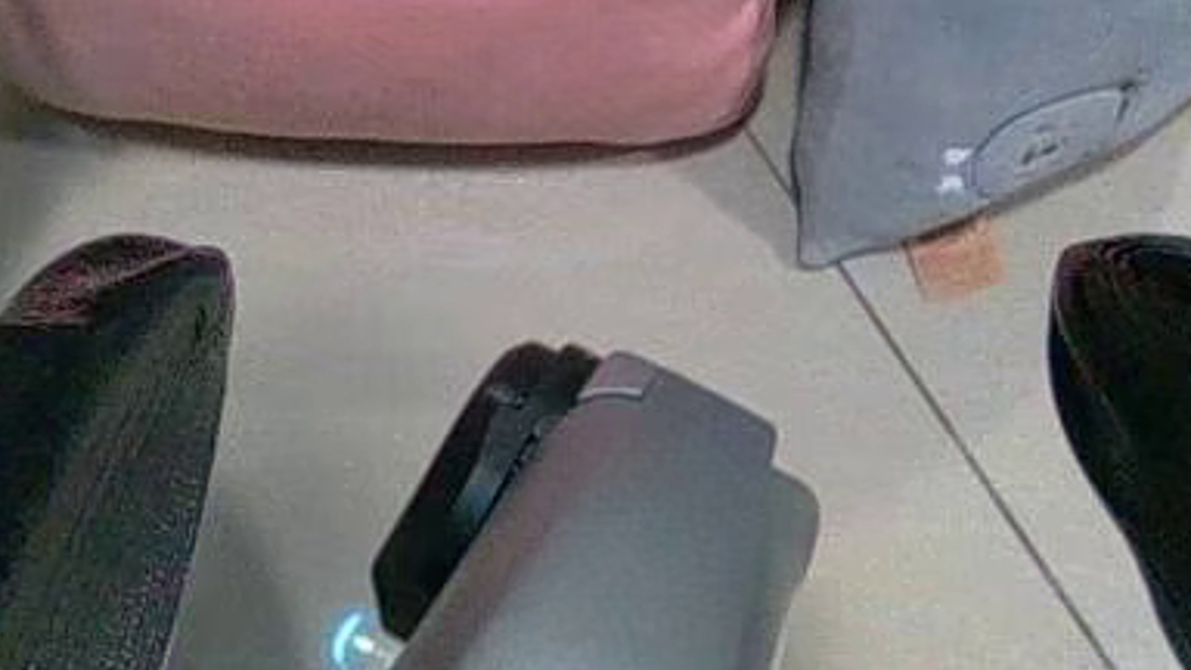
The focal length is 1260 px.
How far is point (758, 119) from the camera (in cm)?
63.5
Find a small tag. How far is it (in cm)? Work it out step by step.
Location: (959, 262)
Edge pixels: (917, 276), (996, 247)
Apparent size = √((996 − 917)² + (276 − 247)²) = 84 px
True size ≈ 4.4 cm
Depth = focal length × true size / apparent size = 1260 × 4.4 / 84 = 66.0 cm
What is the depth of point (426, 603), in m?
0.267
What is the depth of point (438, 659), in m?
0.203
